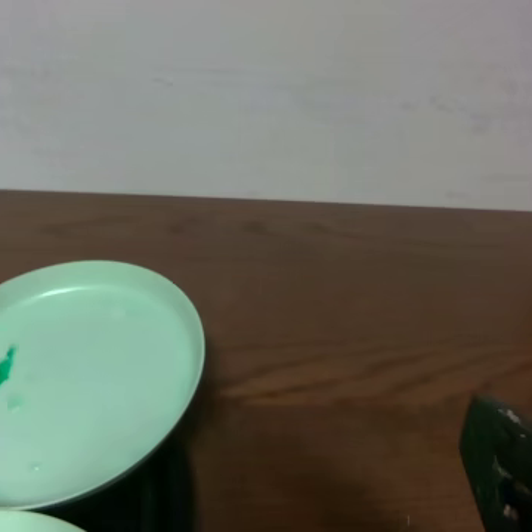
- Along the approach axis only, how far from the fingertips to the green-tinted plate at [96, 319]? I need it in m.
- Around 0.221 m to go.
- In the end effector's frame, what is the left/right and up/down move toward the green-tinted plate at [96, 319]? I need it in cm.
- The gripper should go 8.6 cm to the left and 10.6 cm down.
